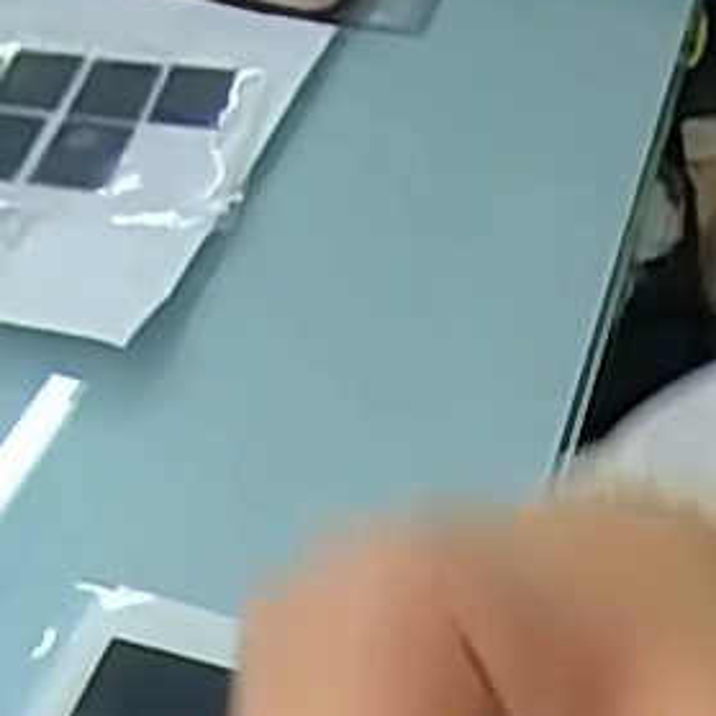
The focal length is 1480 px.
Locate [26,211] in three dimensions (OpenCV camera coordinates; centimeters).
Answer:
(-10.3, -4.5, 45.5)

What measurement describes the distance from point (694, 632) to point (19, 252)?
309 millimetres

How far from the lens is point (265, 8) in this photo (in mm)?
566

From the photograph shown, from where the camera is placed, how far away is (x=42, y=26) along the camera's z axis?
55.8 centimetres

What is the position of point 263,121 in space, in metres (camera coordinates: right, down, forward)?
(-0.033, -0.081, 0.510)

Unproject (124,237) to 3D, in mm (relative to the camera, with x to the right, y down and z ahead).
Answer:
(-70, -36, 441)

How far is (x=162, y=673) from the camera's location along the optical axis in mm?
321

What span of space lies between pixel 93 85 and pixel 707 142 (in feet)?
1.43

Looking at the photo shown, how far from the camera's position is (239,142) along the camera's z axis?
49.7cm

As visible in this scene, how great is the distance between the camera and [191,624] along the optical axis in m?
0.33

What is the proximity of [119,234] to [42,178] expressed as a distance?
48mm

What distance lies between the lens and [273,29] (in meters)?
0.55

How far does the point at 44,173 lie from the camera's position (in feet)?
1.56

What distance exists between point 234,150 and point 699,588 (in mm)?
343

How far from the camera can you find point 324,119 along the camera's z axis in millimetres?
540

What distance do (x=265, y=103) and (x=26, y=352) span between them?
0.516 feet

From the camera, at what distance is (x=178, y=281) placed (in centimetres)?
42.9

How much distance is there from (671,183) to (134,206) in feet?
1.44
